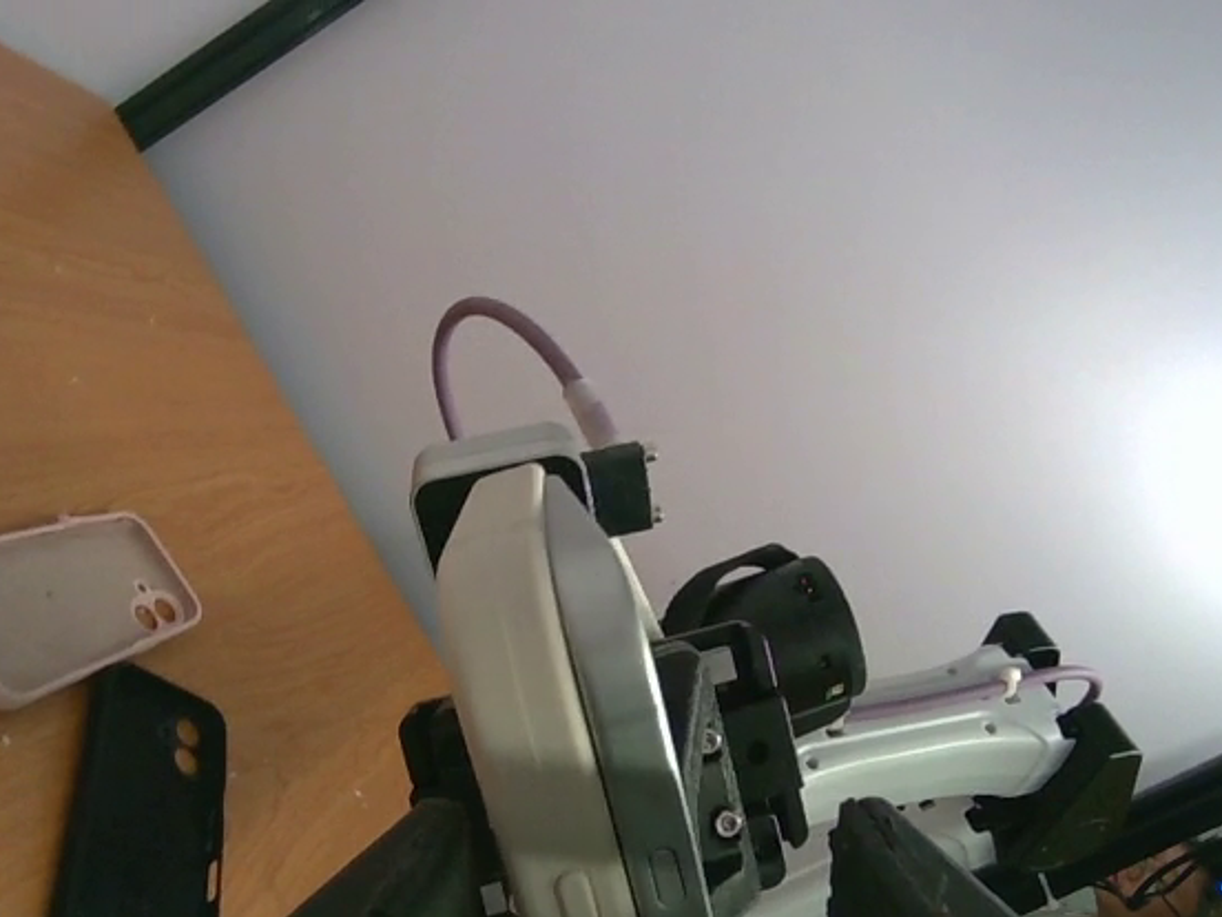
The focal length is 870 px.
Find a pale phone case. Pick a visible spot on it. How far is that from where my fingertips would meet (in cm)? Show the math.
Where the fingertips would meet: pixel (653, 851), depth: about 9.5 cm
Pale phone case: pixel (52, 603), depth: about 41.5 cm
Forward = object depth - fingertip depth = 41.5 - 9.5 = 32.0 cm
Right of the fingertips: about -28.7 cm
Down from the fingertips: about -0.1 cm
Straight-line distance = sqrt(forward^2 + right^2 + down^2) = sqrt(32.0^2 + (-28.7)^2 + (-0.1)^2) = 43.0 cm
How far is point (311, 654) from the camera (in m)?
0.609
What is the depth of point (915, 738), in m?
0.386
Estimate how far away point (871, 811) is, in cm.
8.6
